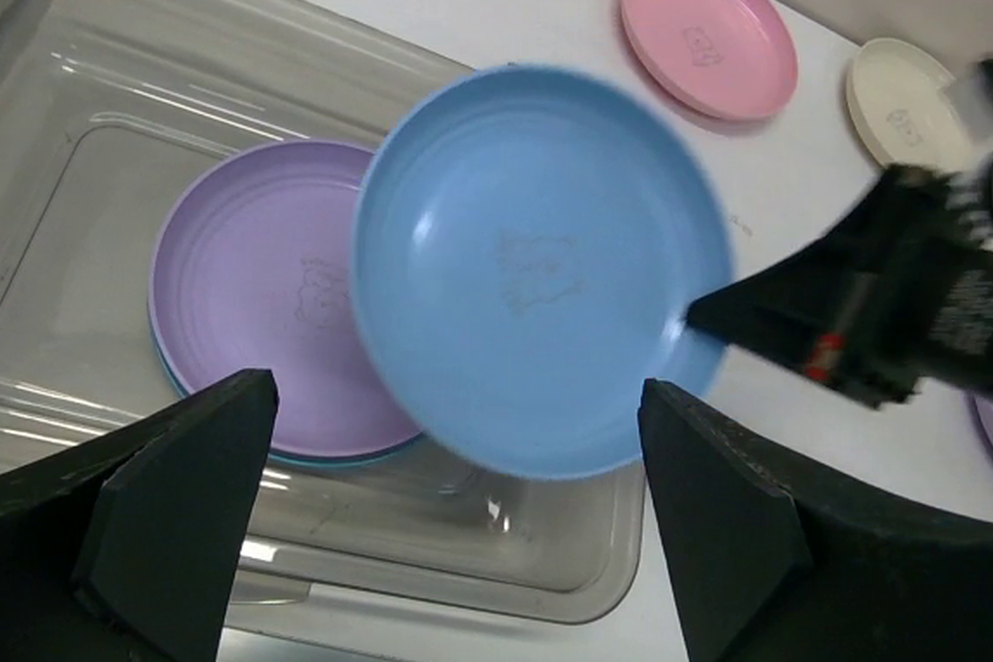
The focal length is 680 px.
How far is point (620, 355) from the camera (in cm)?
34.1
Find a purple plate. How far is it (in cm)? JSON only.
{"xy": [251, 254], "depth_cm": 39.0}
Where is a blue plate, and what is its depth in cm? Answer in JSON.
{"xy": [539, 229], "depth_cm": 33.6}
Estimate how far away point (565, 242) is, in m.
0.339
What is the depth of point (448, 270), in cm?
31.8
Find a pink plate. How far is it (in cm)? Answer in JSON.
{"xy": [708, 35], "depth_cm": 66.4}
